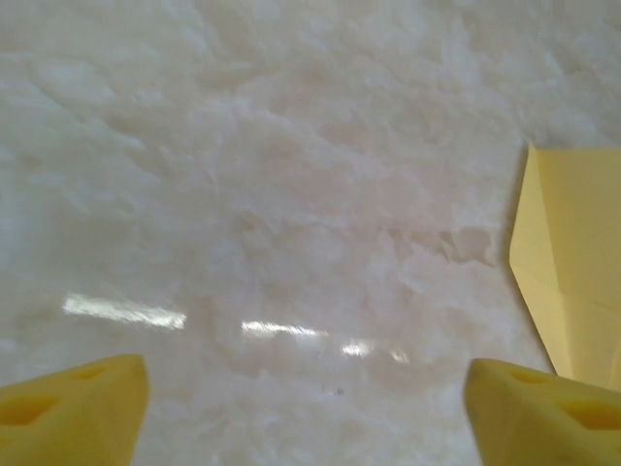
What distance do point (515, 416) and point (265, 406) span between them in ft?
0.517

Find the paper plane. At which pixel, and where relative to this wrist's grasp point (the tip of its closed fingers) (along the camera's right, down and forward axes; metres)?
(572, 262), offset (0.185, -0.016, 0.168)

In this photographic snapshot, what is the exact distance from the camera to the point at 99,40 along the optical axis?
0.751 feet

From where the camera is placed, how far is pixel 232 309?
21.4 centimetres

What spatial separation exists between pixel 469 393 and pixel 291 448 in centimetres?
14.3

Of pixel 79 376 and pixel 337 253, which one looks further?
pixel 337 253

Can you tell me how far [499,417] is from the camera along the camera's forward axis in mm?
79

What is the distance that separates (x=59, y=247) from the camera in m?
0.201

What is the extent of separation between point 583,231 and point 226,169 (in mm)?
242

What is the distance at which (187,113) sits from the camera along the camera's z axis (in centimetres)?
23.2

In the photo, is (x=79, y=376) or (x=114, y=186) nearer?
(x=79, y=376)

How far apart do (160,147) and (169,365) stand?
0.405ft

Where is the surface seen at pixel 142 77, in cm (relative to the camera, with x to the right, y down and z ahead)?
(-9.8, -9.7, 23.0)

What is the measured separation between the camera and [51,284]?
196 millimetres

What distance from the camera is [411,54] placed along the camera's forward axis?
10.99 inches

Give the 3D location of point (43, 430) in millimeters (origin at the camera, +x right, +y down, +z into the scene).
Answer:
(-41, 31, 60)

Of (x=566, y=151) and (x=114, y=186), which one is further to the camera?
(x=566, y=151)

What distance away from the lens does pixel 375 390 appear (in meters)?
0.221
